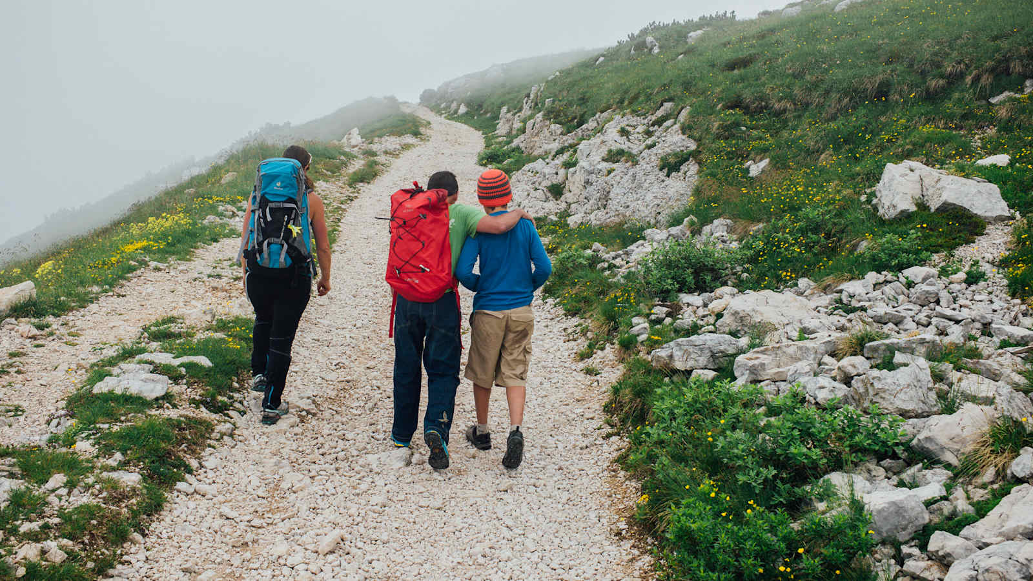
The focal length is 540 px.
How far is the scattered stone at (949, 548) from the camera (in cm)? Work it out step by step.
Edge pixels: (932, 534), (976, 552)
Real span ≈ 31.9 cm
Span in pixels = sqrt((976 - 932)^2 + (552 - 534)^2) = 48 px
Depth = focal length * real span / span in pixels = 540 * 31.9 / 48 = 358.9 cm
